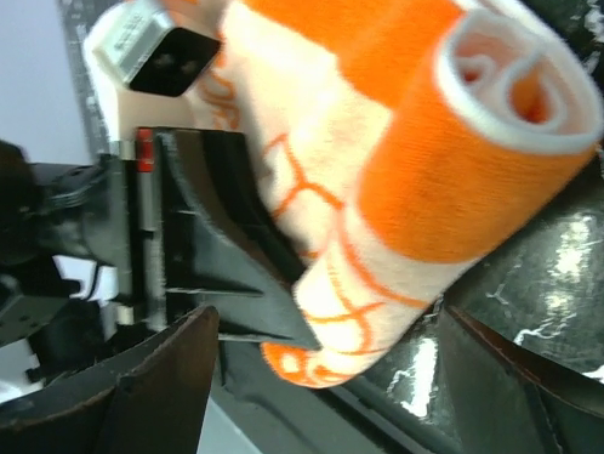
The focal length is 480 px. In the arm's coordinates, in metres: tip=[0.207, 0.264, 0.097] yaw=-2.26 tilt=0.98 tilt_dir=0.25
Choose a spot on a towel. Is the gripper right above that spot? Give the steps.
Towel: pixel (412, 111)
Where the gripper would land: (404, 287)
Error right in the image ~ 0.012 m
Error up in the image ~ 0.061 m
Image right, in the arm's axes = (cos(yaw), sin(yaw)) = (cos(-2.26), sin(-2.26)) = (-0.636, -0.772)
Image up, in the arm's axes = (-sin(yaw), cos(yaw)) = (0.772, -0.636)
Move = error right * image right + error up * image up = 0.012 * (-0.636, -0.772) + 0.061 * (0.772, -0.636) = (0.039, -0.048) m
Target = tip + move = (0.207, 0.264) + (0.039, -0.048) = (0.246, 0.216) m
Distance to move = sqrt(0.039**2 + (-0.048)**2) = 0.062 m
Lined up (within 0.02 m)? 0.062 >= 0.02, so no
